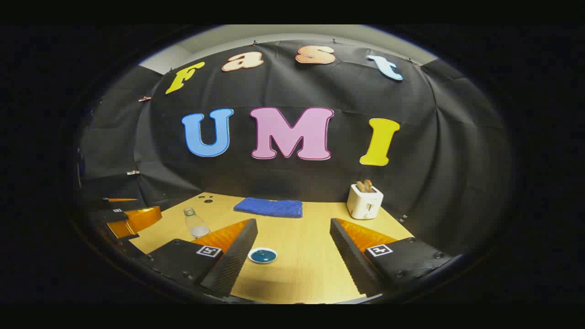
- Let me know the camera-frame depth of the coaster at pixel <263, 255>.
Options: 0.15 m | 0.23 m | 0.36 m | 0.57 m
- 0.36 m
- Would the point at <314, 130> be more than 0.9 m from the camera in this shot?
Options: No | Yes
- No
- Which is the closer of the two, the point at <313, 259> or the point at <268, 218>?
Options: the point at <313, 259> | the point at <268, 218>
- the point at <313, 259>
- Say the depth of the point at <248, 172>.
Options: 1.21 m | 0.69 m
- 0.69 m
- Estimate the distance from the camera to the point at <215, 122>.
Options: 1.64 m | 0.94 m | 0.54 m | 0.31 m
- 0.54 m
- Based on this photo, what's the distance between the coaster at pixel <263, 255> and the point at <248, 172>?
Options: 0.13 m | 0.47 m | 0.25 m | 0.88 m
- 0.47 m
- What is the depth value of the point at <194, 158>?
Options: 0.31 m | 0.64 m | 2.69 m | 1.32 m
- 0.64 m
